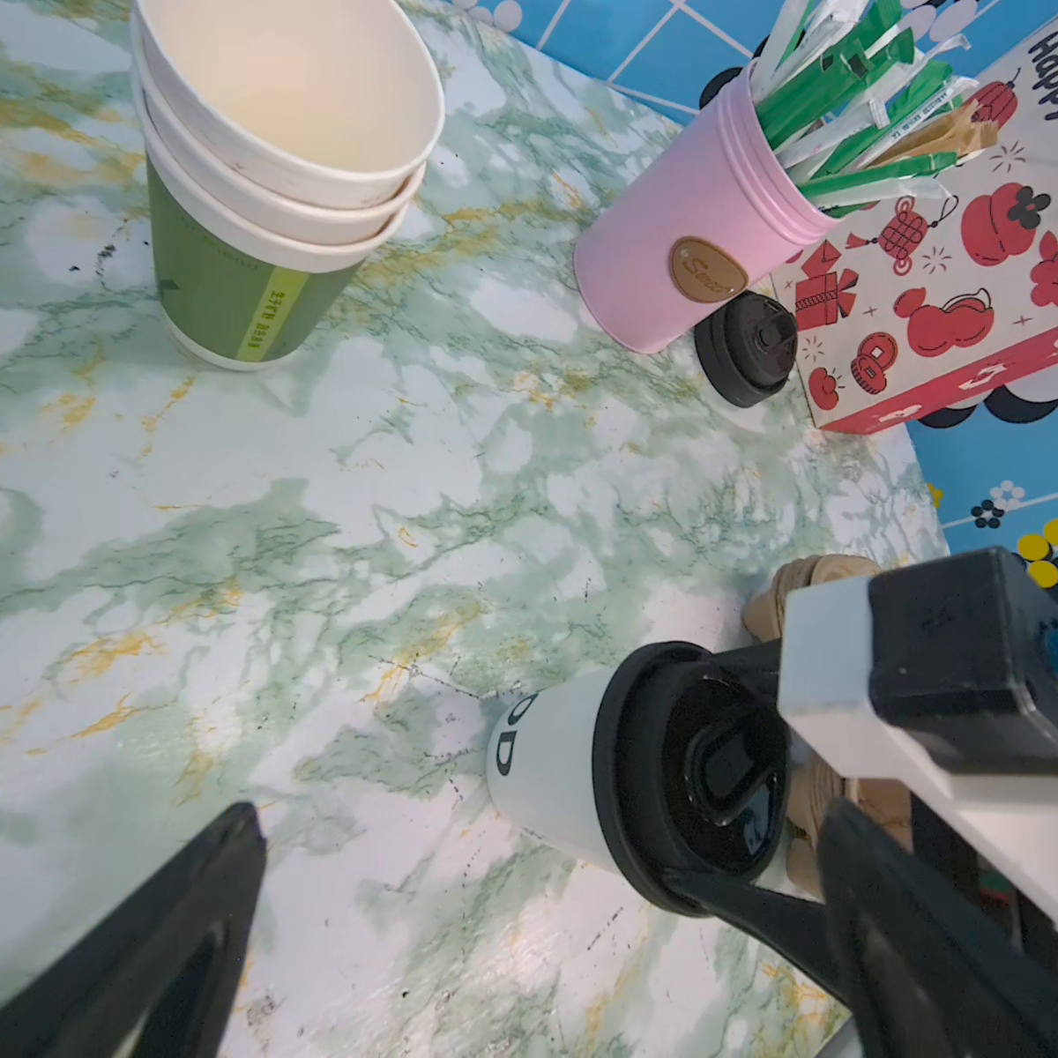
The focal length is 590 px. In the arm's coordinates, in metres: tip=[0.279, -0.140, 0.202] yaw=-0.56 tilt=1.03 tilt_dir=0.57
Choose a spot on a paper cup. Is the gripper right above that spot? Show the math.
Paper cup: at (548, 776)
Spot straight below the gripper: (257, 802)
Offset right in the image ~ 0.094 m
Offset up in the image ~ 0.010 m
Image right, in the arm's axes = (cos(yaw), sin(yaw)) = (cos(-0.56), sin(-0.56)) = (0.847, -0.531)
Image up, in the arm's axes = (-sin(yaw), cos(yaw)) = (0.531, 0.847)
Move = offset right * image right + offset up * image up = 0.094 * (0.847, -0.531) + 0.010 * (0.531, 0.847) = (0.085, -0.041) m
Target = tip + move = (0.279, -0.140) + (0.085, -0.041) = (0.364, -0.181) m
Distance to move = sqrt(0.085**2 + (-0.041)**2) = 0.094 m
Lined up (within 0.02 m)? 0.094 >= 0.02, so no
